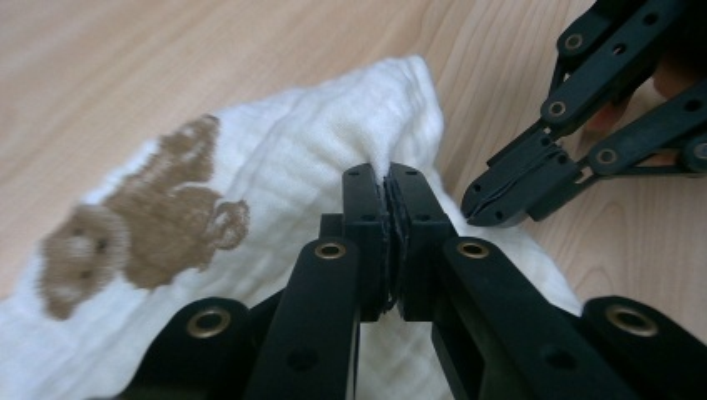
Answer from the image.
The z-distance from the camera to point (559, 297) is 4.7 in.
The vector from point (559, 297) to point (105, 47) has a length of 8.3 in.
Comparing point (235, 305) with point (85, 147), the nearer to the camera is point (235, 305).
